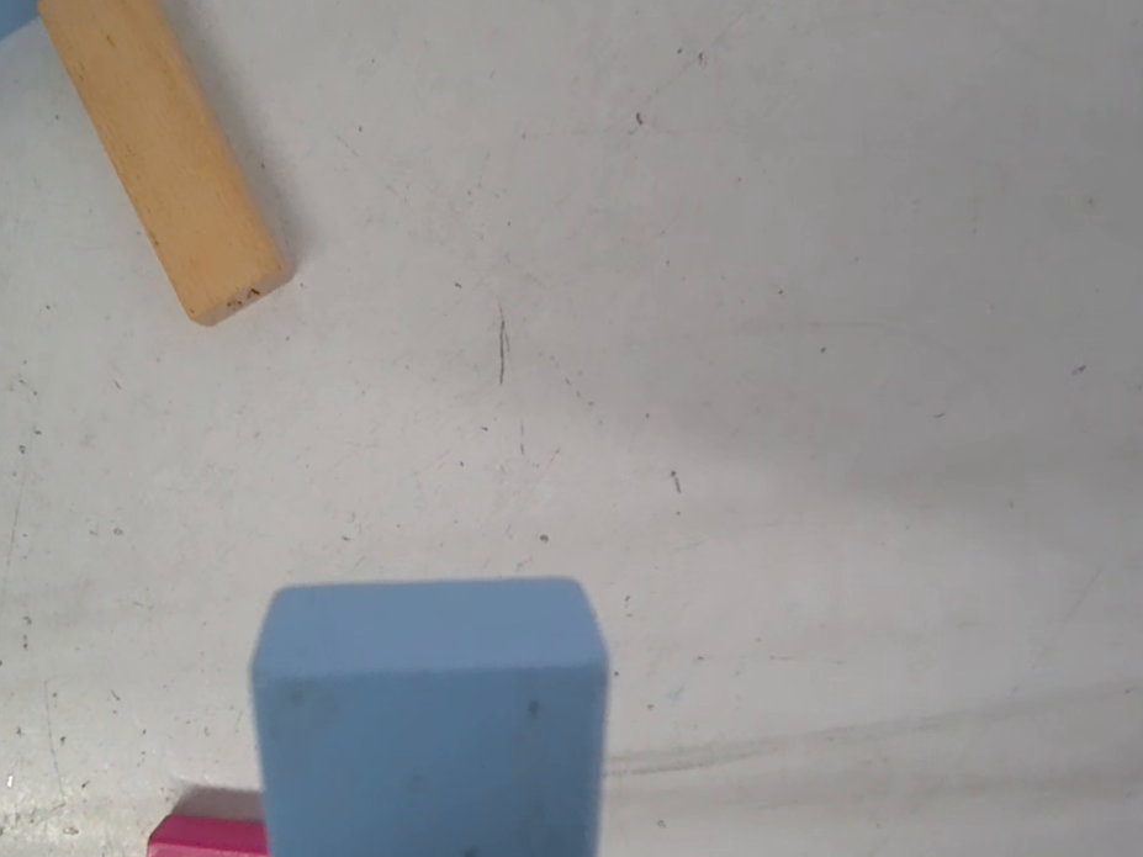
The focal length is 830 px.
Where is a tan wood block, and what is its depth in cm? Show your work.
Pixel: (122, 56)
Edge pixels: (112, 162), (213, 112)
Size in pixels = sqrt((213 - 112)^2 + (162 - 112)^2) = 113 px
True size: about 2.6 cm
Depth = focal length * true size / size in pixels = 830 * 2.6 / 113 = 19.1 cm
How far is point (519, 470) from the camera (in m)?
0.21
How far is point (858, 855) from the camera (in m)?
0.21
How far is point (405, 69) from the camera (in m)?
0.20
